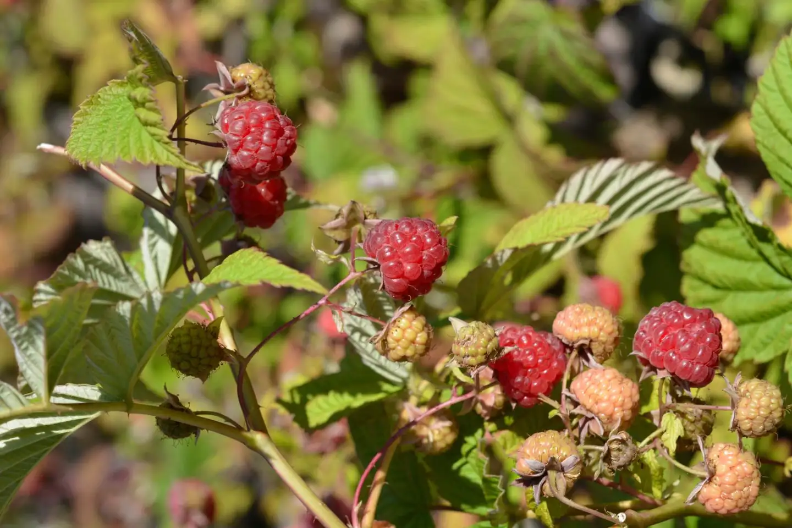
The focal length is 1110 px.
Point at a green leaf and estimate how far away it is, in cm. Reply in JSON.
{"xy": [581, 189], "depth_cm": 28.6}
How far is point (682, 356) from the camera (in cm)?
23.0
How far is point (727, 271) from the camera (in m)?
0.288
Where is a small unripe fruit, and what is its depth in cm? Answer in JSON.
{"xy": [196, 349], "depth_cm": 24.0}
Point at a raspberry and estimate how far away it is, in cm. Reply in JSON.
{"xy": [680, 342], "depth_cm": 23.1}
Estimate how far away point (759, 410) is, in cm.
22.5
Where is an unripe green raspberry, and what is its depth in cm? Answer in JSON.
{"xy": [548, 461], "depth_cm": 22.4}
